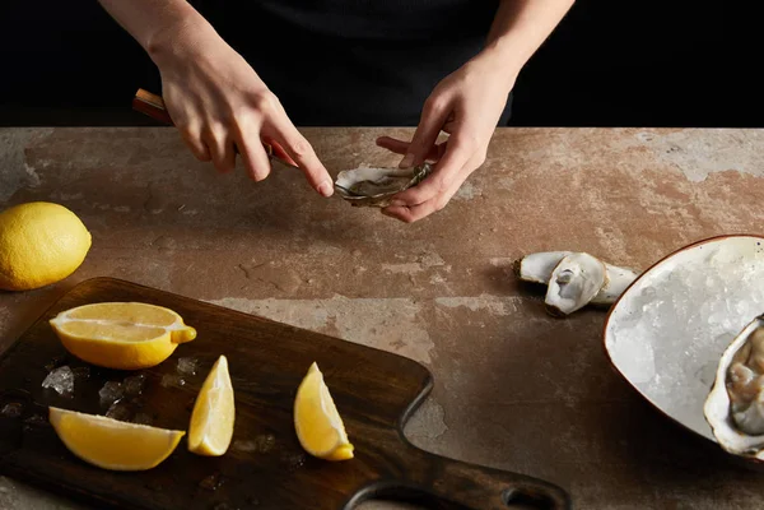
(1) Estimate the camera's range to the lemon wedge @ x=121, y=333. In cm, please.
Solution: The lemon wedge @ x=121, y=333 sits 93.1 cm from the camera.
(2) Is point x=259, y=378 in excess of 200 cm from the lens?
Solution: no
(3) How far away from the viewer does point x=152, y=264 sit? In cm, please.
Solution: Relative to the camera, point x=152, y=264 sits at a depth of 104.0 cm.
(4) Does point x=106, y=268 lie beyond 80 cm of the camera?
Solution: yes
